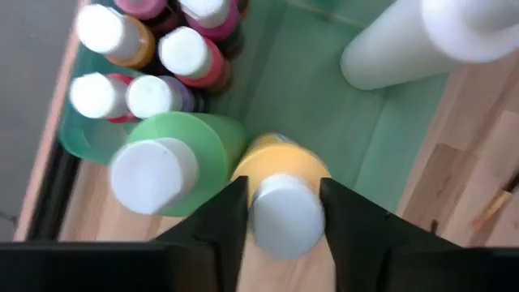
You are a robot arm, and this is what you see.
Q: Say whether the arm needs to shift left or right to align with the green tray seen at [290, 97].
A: Right.
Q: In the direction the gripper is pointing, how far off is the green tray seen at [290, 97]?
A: Roughly 15.6 cm.
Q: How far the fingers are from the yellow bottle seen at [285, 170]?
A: Roughly 1.1 cm.
